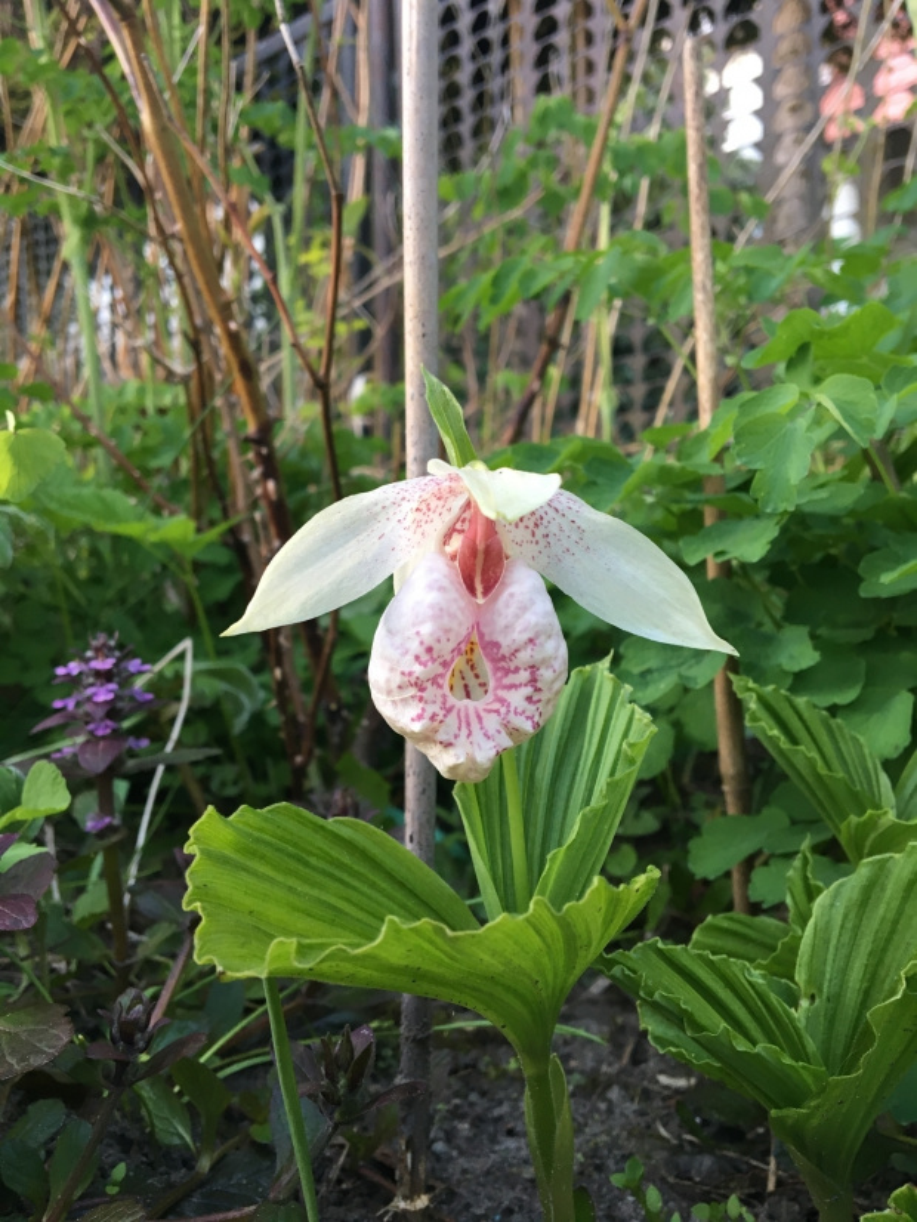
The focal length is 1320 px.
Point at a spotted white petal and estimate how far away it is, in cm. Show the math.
Position in the image: (351, 549)
Edges: (224, 635), (460, 481)
Size in the image = sqrt((460 - 224)**2 + (635 - 481)**2) = 282 px
Physical size ~ 6.2 cm
Distance = focal length * physical size / size in the image = 1320 * 6.2 / 282 = 29.0 cm
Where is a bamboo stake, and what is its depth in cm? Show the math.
Position in the image: (706, 410)
Edges: (688, 43), (741, 907)
Size in the image = sqrt((741 - 688)**2 + (907 - 43)**2) = 866 px
Physical size ~ 27.7 cm
Distance = focal length * physical size / size in the image = 1320 * 27.7 / 866 = 42.2 cm
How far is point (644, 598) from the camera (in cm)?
28.8
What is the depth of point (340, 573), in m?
0.29
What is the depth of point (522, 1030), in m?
0.29
